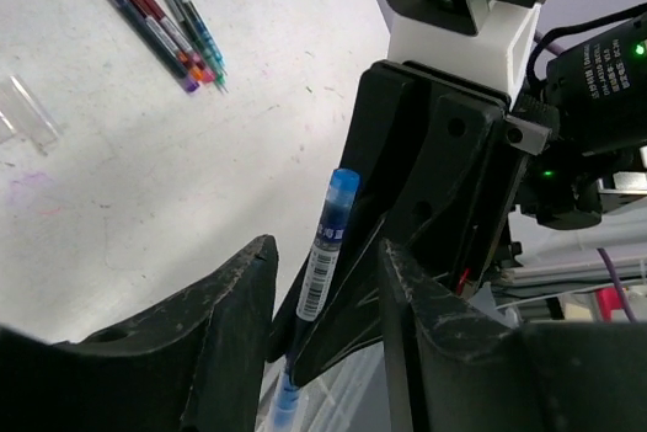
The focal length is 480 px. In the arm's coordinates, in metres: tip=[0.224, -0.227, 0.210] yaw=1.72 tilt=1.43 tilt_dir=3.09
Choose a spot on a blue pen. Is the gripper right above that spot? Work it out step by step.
Blue pen: pixel (341, 196)
Going straight down, the gripper lands at: (24, 315)
Error right in the image ≈ 0.013 m
Error up in the image ≈ 0.024 m
Image right, in the arm's axes = (cos(yaw), sin(yaw)) = (cos(1.72), sin(1.72)) = (-0.149, 0.989)
Image up, in the arm's axes = (-sin(yaw), cos(yaw)) = (-0.989, -0.149)
Move = error right × image right + error up × image up = 0.013 × (-0.149, 0.989) + 0.024 × (-0.989, -0.149) = (-0.026, 0.009) m
Goal = tip + move = (0.224, -0.227) + (-0.026, 0.009) = (0.198, -0.218) m
Length of the move = √((-0.026)² + 0.009²) = 0.028 m
Lined up (within 0.02 m)? 0.028 ≥ 0.02, so no
